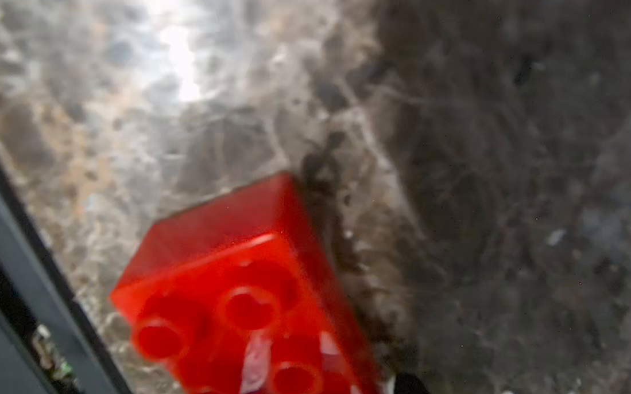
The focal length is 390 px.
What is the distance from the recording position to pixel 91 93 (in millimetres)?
66

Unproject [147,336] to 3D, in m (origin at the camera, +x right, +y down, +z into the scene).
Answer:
(-0.029, 0.022, 0.067)

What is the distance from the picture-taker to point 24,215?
0.078 metres

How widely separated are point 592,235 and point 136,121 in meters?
0.092

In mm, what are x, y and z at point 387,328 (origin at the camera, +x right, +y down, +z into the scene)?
(16, 28, 93)

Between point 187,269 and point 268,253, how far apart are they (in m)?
0.014

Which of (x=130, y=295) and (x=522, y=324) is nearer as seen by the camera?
(x=130, y=295)

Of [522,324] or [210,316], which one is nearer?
[210,316]

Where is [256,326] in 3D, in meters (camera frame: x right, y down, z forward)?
(-0.010, 0.020, 0.066)

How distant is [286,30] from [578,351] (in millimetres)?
97

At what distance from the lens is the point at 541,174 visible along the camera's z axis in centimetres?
7.5

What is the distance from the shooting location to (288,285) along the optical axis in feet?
0.214

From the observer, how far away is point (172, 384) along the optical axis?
0.103 metres

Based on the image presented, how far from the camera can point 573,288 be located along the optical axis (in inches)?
3.47

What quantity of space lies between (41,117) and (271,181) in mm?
43

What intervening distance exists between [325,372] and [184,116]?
0.171 ft

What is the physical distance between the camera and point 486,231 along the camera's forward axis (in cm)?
8.1

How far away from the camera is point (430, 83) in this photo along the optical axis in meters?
0.066

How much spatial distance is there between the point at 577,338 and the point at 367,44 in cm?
8.3

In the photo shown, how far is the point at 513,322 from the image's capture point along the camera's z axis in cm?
9.3

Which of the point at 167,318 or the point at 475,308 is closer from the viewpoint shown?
the point at 167,318
